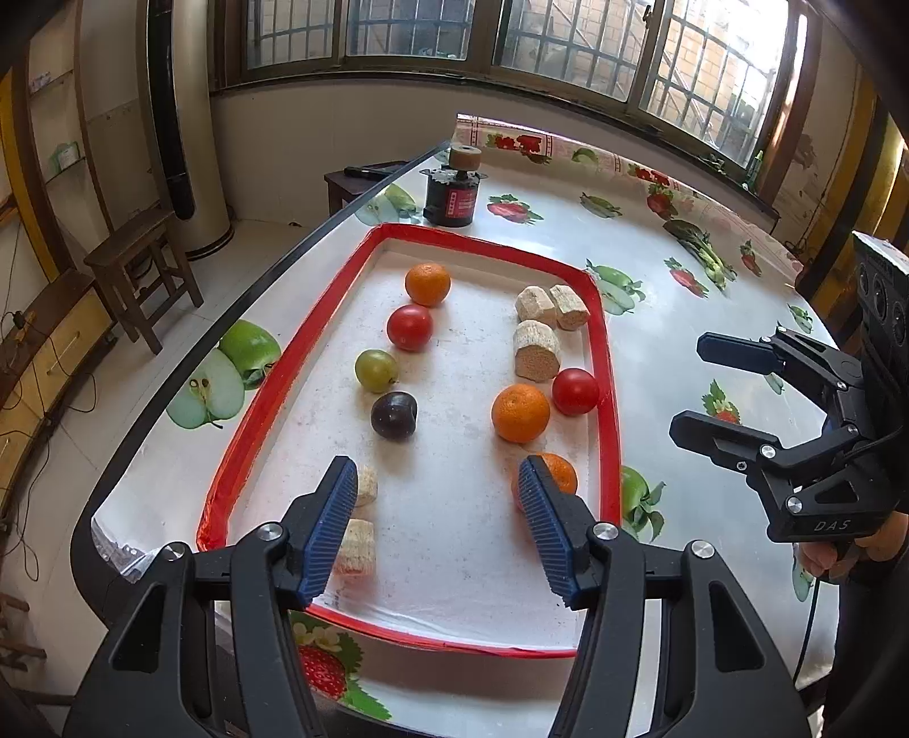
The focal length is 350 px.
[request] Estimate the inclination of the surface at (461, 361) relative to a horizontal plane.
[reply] 1°
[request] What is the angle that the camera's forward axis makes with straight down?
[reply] 39°
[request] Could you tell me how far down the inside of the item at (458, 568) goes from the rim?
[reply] 25 millimetres
